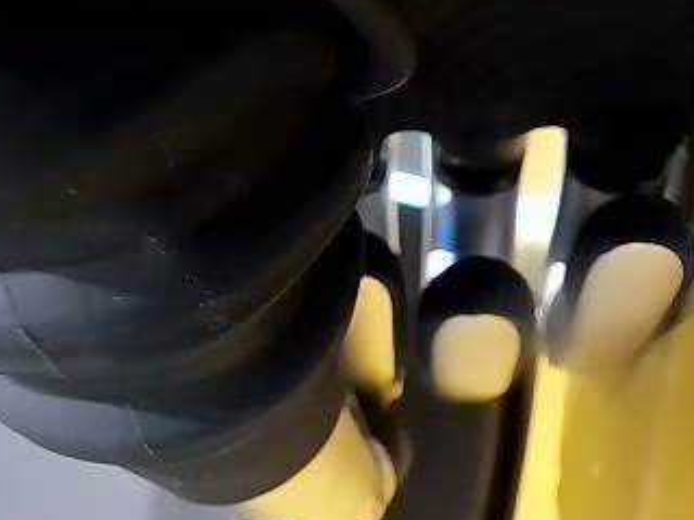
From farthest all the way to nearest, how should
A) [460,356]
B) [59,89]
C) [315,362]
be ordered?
[460,356]
[315,362]
[59,89]

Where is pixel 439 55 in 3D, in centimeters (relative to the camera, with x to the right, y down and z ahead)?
(1.1, -2.3, 7.9)

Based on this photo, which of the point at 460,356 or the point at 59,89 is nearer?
the point at 59,89

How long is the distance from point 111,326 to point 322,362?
2.7cm

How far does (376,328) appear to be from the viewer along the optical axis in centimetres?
11.2

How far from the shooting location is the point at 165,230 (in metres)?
0.06

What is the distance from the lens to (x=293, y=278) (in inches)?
2.69

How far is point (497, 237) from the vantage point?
0.394 ft

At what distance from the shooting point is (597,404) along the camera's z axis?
0.14 metres

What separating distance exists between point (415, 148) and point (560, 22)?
4.3 centimetres

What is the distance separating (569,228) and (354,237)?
47 mm

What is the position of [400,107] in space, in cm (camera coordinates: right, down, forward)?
(0.7, -1.9, 9.0)

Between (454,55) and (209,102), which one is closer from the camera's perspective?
(209,102)

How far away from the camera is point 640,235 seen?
0.327 ft

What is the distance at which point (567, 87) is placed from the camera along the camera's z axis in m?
0.09

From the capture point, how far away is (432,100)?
0.09 metres

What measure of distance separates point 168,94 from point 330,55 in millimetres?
16

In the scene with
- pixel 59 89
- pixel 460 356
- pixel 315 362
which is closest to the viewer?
pixel 59 89

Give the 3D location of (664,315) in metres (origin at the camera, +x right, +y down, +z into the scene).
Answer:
(0.055, 0.009, 0.111)

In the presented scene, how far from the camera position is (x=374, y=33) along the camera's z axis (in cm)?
6.6

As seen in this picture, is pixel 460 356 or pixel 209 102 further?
pixel 460 356
